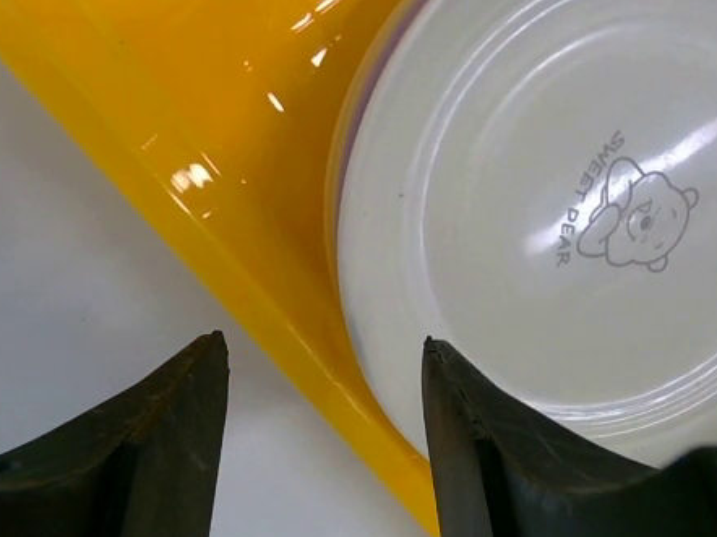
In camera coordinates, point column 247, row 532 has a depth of 26.9 centimeters.
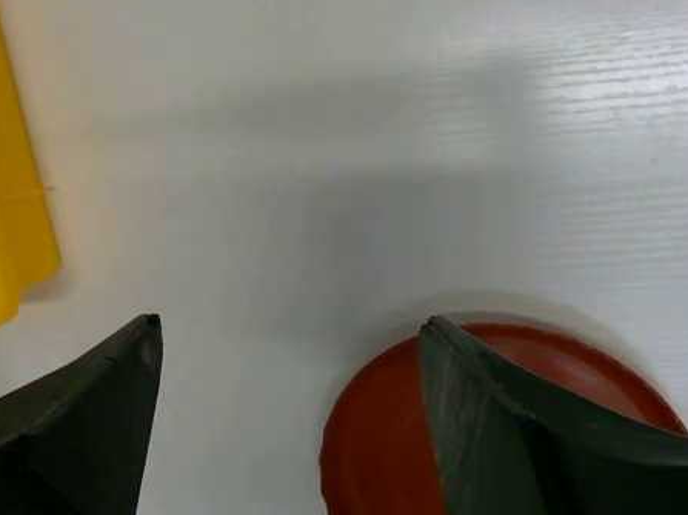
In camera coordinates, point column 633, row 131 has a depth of 25.5 centimeters.
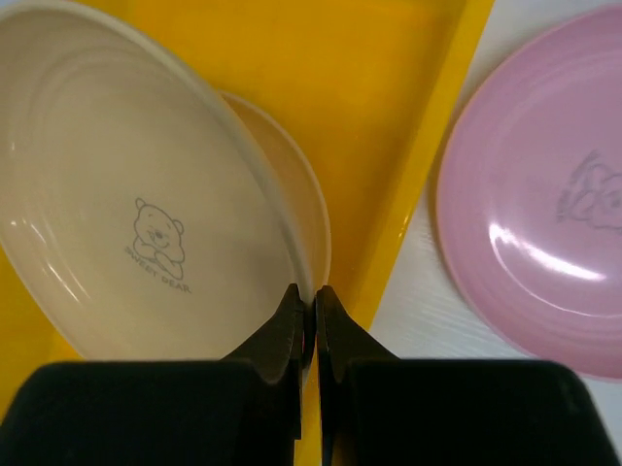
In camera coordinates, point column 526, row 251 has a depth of 23.0 centimeters.
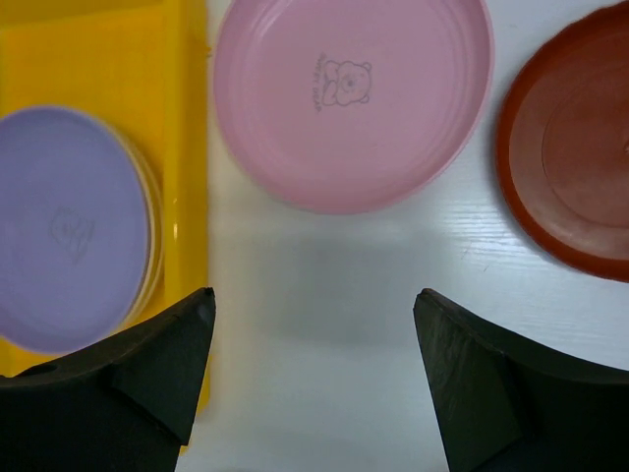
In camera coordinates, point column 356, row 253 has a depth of 29.3 centimeters.
